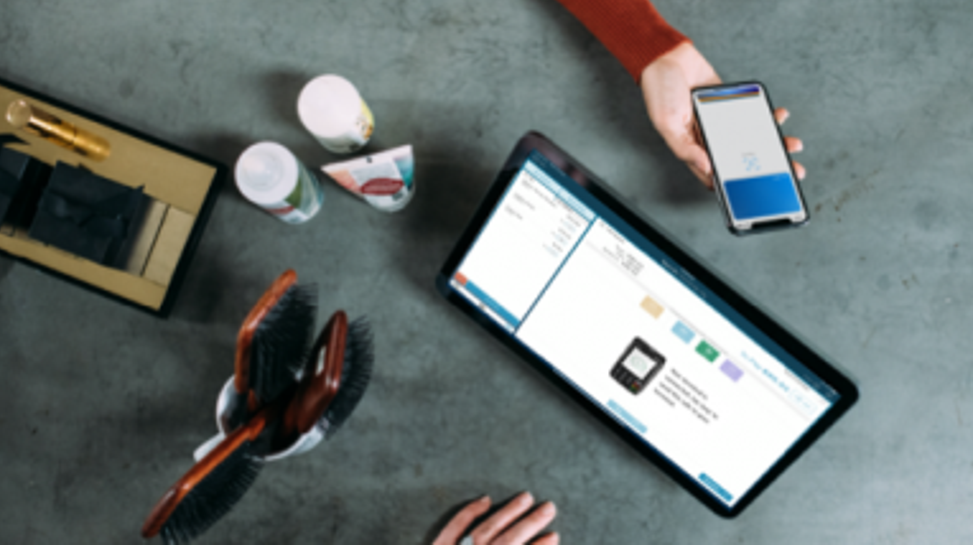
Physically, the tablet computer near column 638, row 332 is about 34.0 cm in length.
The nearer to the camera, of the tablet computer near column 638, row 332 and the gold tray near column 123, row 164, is the tablet computer.
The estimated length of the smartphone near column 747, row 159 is 14.2 cm.
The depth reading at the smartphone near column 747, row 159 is 71.7 cm.
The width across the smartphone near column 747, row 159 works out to 7.1 cm.
